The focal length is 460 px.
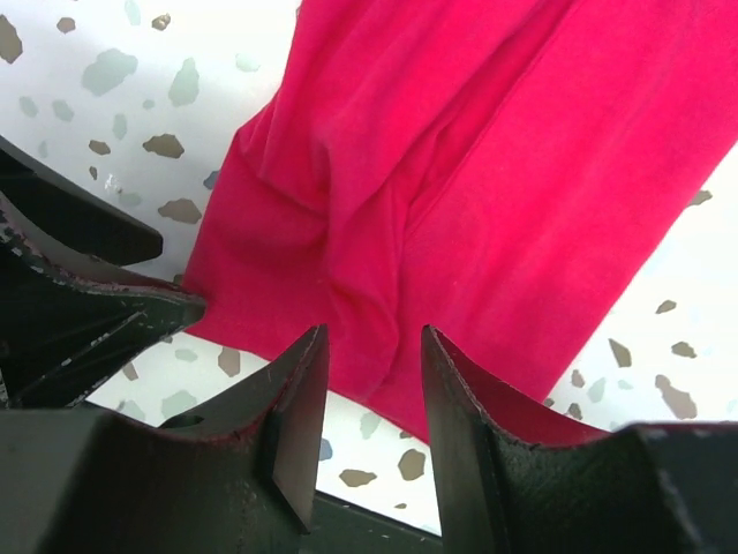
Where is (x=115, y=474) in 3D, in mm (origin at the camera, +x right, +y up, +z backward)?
(-21, -16, -37)

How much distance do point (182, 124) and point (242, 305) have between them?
89 millimetres

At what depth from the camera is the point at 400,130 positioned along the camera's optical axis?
0.611 feet

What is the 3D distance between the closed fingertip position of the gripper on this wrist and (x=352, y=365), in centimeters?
7.3

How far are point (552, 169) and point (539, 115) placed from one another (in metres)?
0.024

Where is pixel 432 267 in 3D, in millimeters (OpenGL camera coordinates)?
(25, 8, -205)

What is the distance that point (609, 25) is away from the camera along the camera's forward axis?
18.4 centimetres

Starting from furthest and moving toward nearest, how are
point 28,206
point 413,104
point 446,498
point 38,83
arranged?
point 38,83, point 413,104, point 28,206, point 446,498

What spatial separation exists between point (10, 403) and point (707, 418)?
29.7cm

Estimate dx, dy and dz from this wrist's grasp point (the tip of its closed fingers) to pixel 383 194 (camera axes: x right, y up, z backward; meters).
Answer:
(0.004, 0.056, -0.046)

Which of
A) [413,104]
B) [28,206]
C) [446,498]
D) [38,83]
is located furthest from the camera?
[38,83]

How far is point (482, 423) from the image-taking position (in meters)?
0.076

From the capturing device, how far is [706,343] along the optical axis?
22.3cm

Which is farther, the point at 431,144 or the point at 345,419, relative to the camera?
the point at 345,419

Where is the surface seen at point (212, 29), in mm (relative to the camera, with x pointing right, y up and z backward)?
(-74, 114, -201)

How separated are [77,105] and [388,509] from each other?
0.842 ft

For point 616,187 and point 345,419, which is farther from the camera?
point 345,419

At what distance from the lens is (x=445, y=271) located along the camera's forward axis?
205mm

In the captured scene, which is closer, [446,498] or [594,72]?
[446,498]

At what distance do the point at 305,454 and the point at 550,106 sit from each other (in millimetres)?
170

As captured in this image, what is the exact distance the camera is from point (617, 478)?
36 mm

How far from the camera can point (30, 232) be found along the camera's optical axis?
10.9 centimetres

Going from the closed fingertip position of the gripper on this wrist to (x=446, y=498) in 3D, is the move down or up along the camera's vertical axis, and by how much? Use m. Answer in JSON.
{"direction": "down", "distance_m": 0.030}

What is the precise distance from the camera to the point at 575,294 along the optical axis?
0.697 feet

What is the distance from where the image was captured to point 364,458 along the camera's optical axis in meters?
0.243

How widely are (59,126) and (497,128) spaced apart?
0.202 m

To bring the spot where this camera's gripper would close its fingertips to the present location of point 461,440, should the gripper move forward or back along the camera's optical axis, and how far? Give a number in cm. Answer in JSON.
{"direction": "back", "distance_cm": 6.6}
